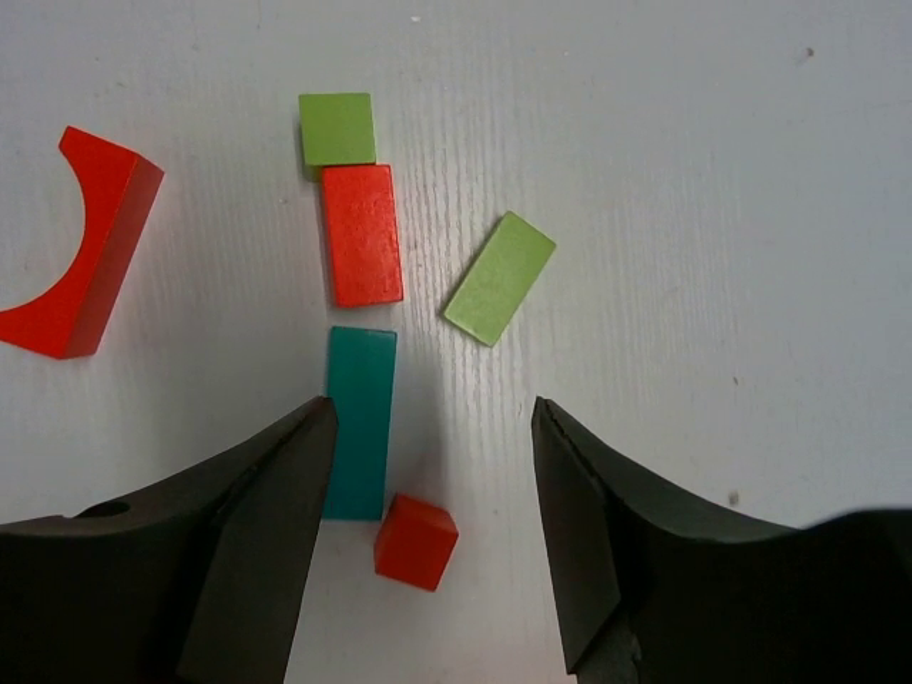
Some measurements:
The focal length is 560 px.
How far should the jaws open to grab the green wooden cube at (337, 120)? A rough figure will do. My estimate is 24 mm.
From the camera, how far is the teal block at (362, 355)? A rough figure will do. Depth: 215 mm.
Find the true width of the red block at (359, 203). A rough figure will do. 25 mm, roughly.
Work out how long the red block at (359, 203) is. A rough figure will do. Looks like 50 mm.
